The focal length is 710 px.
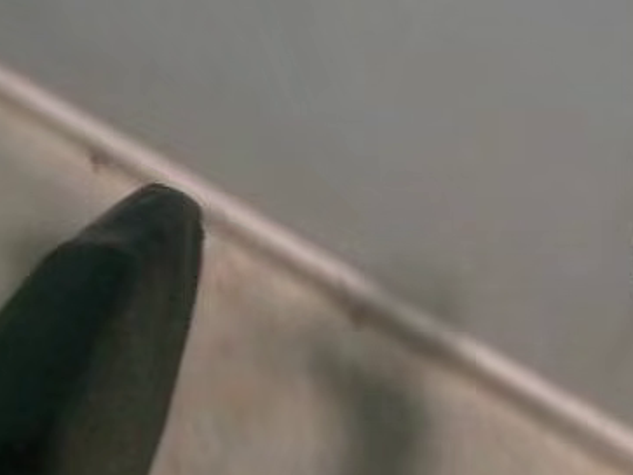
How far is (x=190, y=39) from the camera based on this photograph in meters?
0.45

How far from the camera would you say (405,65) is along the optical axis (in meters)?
0.32

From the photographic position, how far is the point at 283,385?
2.414ft

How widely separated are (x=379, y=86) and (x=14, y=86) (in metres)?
0.65

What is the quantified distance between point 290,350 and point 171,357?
2.183 ft

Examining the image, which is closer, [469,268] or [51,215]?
[469,268]

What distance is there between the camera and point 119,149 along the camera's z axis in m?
0.80

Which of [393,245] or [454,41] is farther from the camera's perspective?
[393,245]

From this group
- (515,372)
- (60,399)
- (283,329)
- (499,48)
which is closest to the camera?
(60,399)

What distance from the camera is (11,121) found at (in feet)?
3.11

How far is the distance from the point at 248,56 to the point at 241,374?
414mm

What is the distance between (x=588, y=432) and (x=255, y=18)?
0.46m

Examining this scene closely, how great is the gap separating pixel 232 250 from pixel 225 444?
20.9cm

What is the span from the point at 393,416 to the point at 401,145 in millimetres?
387

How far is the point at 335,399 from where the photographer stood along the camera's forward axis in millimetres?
721

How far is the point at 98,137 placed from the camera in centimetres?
81.6

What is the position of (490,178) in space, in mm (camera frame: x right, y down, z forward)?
(91, -31, 364)

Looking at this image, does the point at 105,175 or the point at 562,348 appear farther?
the point at 105,175

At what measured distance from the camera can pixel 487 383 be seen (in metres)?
0.67

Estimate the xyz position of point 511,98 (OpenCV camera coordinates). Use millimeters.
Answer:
(84, -59, 294)

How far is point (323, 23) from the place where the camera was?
0.34 m

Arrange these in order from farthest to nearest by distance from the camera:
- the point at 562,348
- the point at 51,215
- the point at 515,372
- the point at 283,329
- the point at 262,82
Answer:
the point at 51,215, the point at 283,329, the point at 515,372, the point at 562,348, the point at 262,82

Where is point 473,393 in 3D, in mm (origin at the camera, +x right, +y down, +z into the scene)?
(155, 153, 701)
